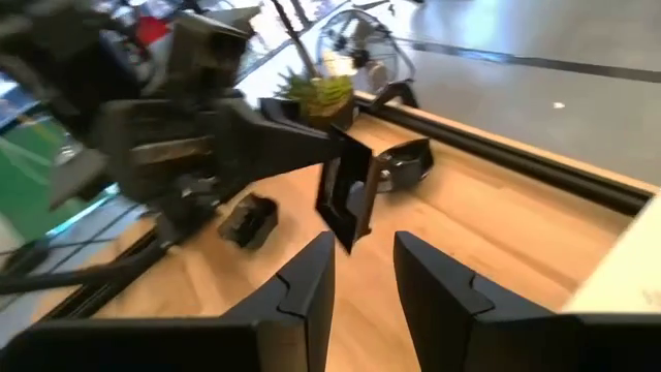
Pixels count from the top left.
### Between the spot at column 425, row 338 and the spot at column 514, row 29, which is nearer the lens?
the spot at column 425, row 338

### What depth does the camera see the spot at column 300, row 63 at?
2.95 m

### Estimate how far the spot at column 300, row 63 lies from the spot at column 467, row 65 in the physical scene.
1.46 m

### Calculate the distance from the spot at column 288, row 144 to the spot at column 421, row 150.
0.28 m

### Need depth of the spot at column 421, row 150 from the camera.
0.45 m

